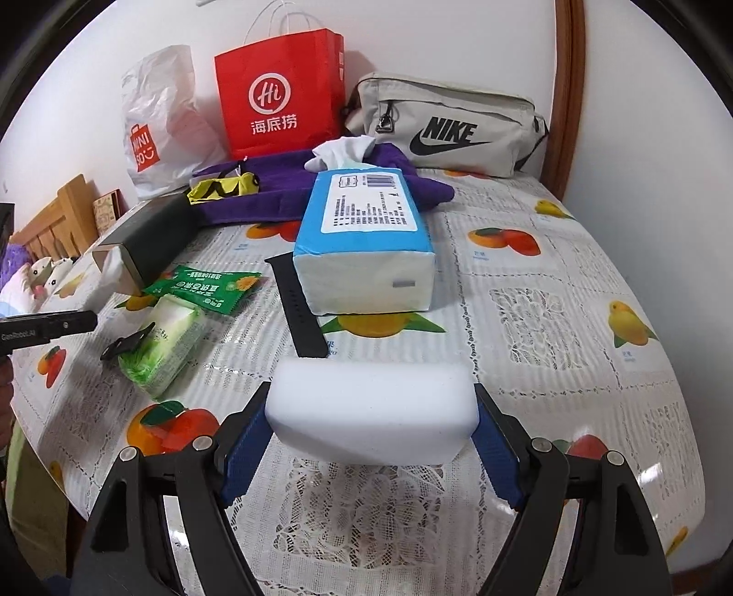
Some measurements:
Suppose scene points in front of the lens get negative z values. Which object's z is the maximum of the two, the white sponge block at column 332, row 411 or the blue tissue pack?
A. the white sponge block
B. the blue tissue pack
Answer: A.
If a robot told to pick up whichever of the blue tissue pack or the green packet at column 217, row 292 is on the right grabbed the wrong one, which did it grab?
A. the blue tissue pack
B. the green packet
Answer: B.
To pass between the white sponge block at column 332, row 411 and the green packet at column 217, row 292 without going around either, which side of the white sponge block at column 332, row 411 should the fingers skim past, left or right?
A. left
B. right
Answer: A.
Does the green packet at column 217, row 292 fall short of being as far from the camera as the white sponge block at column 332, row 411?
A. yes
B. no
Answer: B.
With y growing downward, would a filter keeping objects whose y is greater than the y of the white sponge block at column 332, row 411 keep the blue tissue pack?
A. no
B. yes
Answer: A.
